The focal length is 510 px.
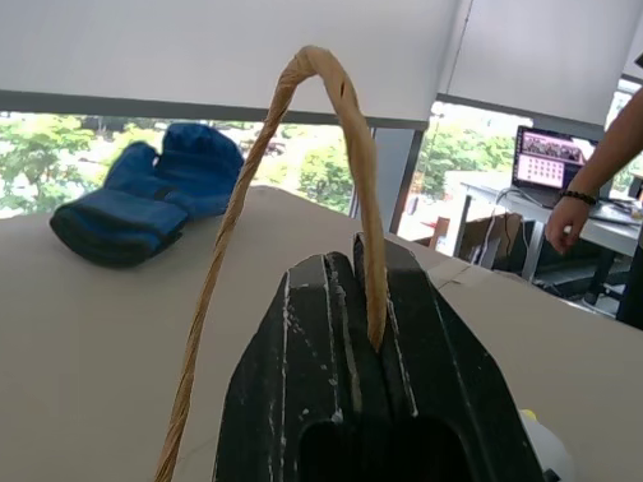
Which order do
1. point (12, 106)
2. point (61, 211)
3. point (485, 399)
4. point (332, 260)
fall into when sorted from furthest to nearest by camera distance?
1. point (12, 106)
2. point (61, 211)
3. point (332, 260)
4. point (485, 399)

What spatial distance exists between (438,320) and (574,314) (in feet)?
2.086

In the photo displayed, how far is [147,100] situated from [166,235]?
17.23 inches

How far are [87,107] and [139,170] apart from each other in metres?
0.252

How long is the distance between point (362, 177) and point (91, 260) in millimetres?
504

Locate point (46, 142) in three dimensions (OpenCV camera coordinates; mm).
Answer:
(-511, -185, 907)

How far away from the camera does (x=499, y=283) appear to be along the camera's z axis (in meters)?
0.683

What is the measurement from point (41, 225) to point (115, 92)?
32.1 cm

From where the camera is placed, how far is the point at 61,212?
1.659ft

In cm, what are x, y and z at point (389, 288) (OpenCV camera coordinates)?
(0.9, 0.7, 7.1)

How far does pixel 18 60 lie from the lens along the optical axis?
26.53 inches

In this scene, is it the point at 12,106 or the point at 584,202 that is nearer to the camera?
the point at 12,106

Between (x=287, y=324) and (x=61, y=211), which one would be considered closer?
(x=287, y=324)

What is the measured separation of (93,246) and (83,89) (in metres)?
0.383

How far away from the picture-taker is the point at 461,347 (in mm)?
65

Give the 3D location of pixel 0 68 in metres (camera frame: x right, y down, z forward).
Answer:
(-0.438, -0.237, 0.658)

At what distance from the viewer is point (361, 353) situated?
6.4 centimetres

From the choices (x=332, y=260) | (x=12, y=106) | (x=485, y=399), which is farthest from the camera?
(x=12, y=106)

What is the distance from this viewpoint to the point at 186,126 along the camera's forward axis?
2.102 feet

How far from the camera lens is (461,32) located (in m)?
1.544

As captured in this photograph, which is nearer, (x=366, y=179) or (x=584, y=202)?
(x=366, y=179)

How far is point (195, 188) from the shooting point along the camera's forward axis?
2.149ft

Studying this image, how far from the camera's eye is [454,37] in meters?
1.554
